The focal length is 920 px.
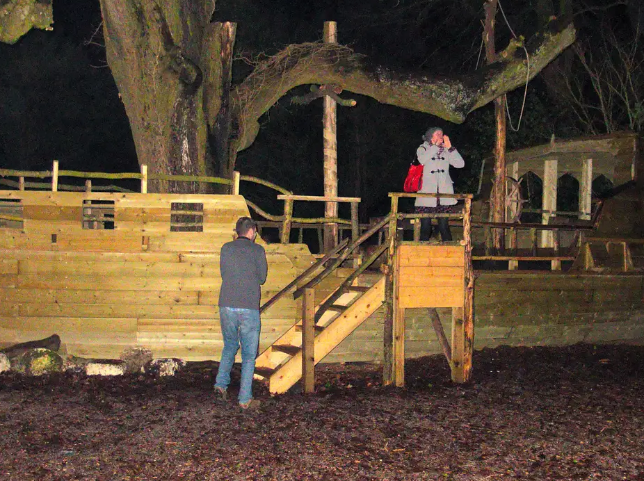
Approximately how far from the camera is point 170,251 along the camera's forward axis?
10793mm

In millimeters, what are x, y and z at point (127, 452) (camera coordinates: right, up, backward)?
(-1527, -1664, -7345)

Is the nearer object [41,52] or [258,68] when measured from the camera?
[258,68]

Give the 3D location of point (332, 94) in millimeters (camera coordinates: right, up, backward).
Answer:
(150, 2026, -12639)

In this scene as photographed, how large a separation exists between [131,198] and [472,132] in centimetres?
1739

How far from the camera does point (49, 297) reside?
1079cm

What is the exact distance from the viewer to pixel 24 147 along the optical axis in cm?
3351

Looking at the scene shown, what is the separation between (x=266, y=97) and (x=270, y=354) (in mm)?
4148

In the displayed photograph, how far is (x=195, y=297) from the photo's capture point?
428 inches

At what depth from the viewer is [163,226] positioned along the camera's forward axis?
10.8 m

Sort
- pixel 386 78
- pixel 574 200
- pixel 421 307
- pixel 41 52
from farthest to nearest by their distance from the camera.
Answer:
pixel 41 52, pixel 574 200, pixel 386 78, pixel 421 307

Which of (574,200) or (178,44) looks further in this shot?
(574,200)

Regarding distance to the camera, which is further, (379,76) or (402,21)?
(402,21)

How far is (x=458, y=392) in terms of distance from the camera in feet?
32.6

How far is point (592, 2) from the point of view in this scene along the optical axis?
944 inches

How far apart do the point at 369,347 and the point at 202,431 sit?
3.88 meters

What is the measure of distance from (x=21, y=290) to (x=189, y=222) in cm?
208

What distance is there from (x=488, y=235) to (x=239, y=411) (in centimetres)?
662

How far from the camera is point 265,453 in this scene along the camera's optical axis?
7303mm

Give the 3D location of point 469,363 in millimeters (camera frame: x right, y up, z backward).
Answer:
(1674, -1394, -10448)

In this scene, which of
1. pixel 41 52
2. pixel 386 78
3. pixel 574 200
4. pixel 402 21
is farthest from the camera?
pixel 41 52

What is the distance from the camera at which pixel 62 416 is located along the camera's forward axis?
855 cm

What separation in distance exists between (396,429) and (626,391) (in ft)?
11.0
